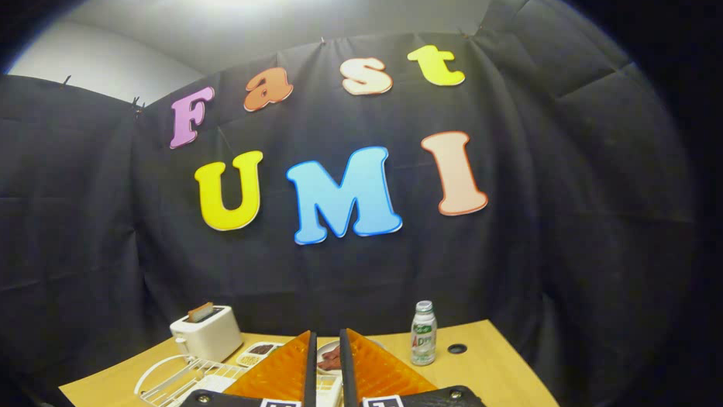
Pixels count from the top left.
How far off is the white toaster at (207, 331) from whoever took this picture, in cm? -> about 51.9 cm
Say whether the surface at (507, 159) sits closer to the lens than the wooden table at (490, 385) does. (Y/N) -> N
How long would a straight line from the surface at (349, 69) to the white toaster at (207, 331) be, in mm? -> about 1124 mm
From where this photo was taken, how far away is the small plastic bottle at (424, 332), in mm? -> about 486 mm
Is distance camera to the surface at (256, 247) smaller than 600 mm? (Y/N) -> N
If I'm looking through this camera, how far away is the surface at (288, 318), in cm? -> about 77.3 cm
